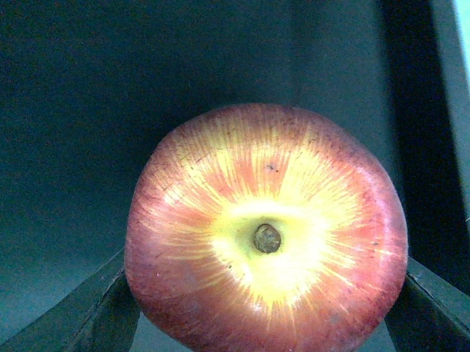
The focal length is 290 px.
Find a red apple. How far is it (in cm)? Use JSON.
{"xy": [266, 233], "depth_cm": 6.7}
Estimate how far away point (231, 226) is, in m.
0.066
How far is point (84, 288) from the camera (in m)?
0.070
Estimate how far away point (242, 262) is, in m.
0.067
